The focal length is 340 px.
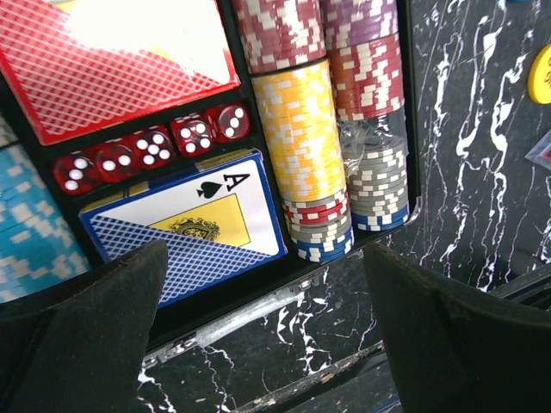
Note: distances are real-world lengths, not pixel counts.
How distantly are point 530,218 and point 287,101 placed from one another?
13.48 inches

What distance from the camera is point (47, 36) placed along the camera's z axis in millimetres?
129

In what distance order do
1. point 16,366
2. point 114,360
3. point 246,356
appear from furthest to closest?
point 246,356
point 114,360
point 16,366

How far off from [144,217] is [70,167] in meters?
0.039

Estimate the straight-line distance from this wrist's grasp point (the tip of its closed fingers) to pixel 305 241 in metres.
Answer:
0.053

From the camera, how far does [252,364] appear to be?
0.268 metres

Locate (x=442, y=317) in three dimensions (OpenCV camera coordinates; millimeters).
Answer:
(43, 27, 83)

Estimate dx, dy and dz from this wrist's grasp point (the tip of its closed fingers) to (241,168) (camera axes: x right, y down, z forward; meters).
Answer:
(-0.012, -0.039, 0.022)

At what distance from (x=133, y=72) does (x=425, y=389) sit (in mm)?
158

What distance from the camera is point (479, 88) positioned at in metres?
0.266

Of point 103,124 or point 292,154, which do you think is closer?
point 103,124

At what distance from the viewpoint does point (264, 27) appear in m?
0.145

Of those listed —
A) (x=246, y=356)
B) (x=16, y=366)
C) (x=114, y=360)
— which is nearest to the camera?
(x=16, y=366)

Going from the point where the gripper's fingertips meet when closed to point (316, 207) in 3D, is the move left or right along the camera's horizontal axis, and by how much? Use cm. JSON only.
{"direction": "right", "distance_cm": 2.8}

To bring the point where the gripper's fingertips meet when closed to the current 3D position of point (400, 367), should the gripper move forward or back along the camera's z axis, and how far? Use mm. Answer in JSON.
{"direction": "back", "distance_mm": 41}

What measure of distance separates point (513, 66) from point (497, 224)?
0.495 feet

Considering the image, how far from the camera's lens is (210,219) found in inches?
6.90

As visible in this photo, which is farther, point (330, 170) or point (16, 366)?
point (330, 170)

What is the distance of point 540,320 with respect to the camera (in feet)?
0.202

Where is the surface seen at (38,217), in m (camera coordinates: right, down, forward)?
(-0.094, 0.003, 0.136)

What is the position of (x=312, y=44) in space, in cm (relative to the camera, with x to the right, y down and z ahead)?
(1.9, -7.4, 15.1)

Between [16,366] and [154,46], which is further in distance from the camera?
[154,46]

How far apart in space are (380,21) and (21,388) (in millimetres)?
187

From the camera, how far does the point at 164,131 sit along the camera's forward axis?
0.160 meters

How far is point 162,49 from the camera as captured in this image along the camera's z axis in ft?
0.478

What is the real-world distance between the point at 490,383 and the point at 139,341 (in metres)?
0.105

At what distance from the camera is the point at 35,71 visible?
131mm
